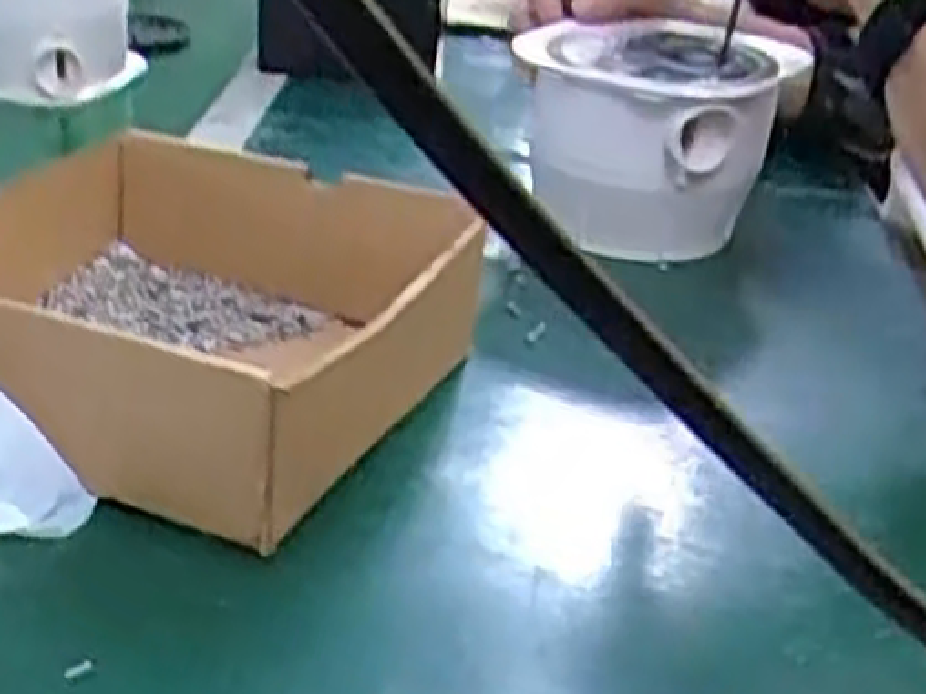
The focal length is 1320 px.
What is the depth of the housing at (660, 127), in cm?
74.1
